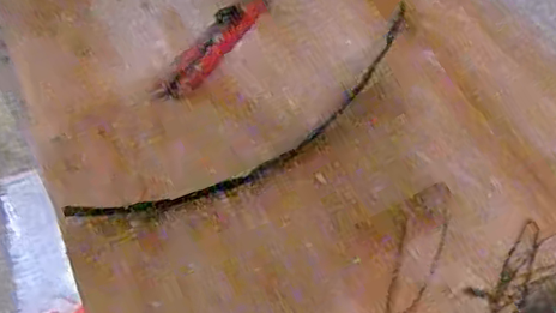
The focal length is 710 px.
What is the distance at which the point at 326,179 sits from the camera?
0.48 metres

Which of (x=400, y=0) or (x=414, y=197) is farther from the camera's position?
(x=400, y=0)

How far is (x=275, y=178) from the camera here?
0.48 meters

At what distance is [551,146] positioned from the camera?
1.687 feet

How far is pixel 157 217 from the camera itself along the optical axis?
470 millimetres

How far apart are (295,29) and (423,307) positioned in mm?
277

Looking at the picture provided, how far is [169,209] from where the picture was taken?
1.548ft

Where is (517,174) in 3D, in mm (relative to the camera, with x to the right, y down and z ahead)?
(161, 12, 483)

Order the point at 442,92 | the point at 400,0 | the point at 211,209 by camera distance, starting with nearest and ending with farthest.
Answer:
the point at 211,209
the point at 442,92
the point at 400,0

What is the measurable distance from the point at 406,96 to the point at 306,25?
0.409ft

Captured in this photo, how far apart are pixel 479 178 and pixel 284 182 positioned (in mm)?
132

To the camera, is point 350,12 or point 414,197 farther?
point 350,12

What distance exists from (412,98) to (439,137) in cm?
3.9

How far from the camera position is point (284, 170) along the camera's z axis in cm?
48.5

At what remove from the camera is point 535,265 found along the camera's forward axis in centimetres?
42.0

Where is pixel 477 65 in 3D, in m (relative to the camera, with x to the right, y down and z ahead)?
(0.158, -0.072, 0.563)

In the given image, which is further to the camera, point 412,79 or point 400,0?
point 400,0

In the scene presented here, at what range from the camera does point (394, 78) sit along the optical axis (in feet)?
1.76

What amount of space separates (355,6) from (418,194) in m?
0.21

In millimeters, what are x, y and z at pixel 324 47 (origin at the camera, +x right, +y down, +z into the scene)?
(39, -93, 607)

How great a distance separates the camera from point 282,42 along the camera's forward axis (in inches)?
23.46

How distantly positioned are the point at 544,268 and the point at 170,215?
233mm

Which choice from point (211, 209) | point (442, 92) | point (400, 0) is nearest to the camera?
point (211, 209)
